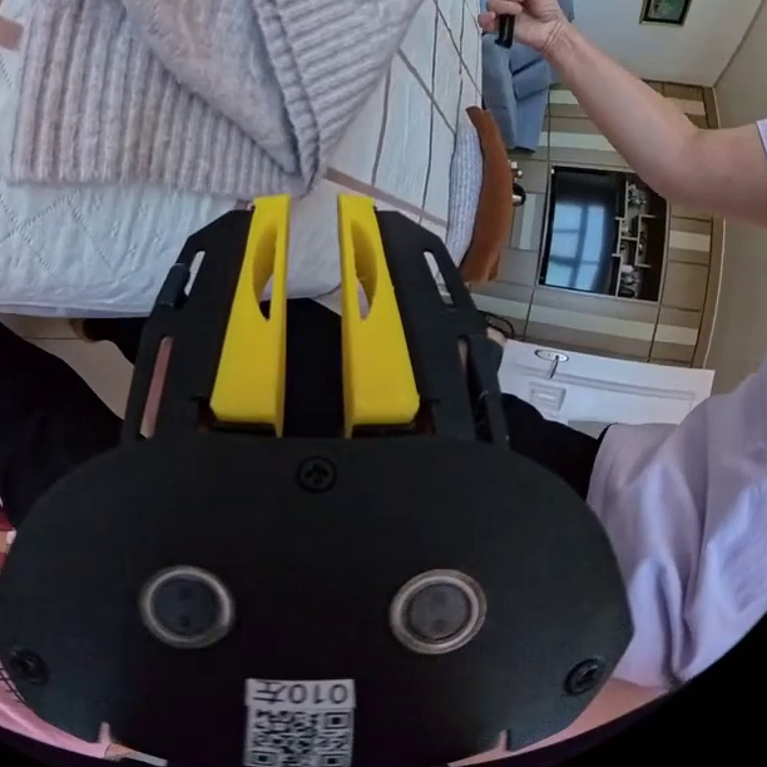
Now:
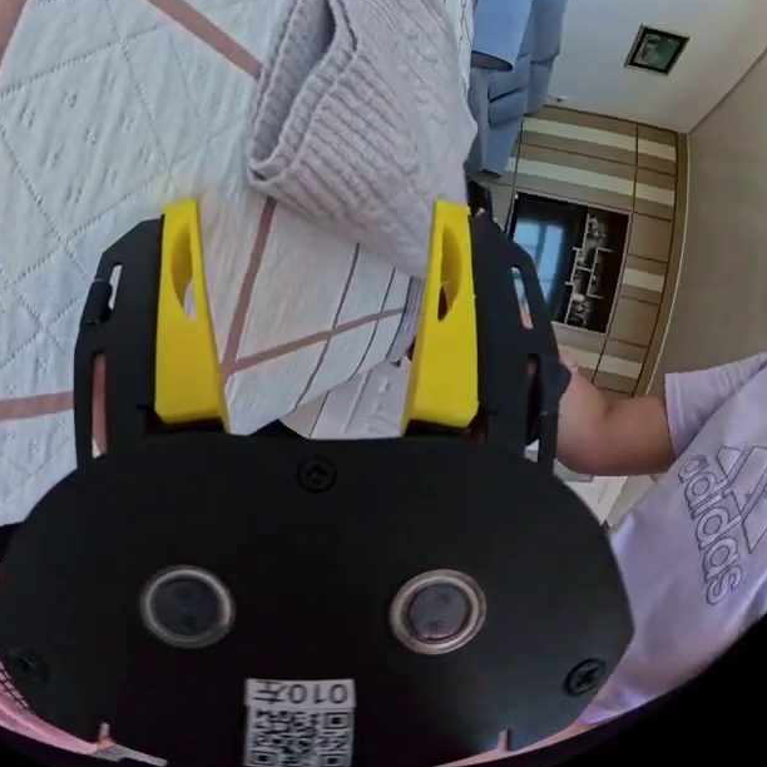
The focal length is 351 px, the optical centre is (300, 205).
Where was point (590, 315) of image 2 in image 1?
[641, 285]
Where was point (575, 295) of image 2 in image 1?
[624, 266]
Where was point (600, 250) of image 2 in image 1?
[643, 216]
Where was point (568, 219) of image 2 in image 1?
[608, 189]
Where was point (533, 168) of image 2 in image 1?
[565, 140]
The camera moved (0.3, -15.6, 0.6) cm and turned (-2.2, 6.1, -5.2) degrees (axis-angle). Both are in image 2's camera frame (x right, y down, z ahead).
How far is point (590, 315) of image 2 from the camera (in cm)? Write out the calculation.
In image 1: (641, 285)
Lens distortion: too large to triangulate
Depth by eye ≈ 276.7 cm
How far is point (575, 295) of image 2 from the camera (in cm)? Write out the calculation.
In image 1: (624, 266)
Lens distortion: too large to triangulate
Depth by eye ≈ 290.6 cm
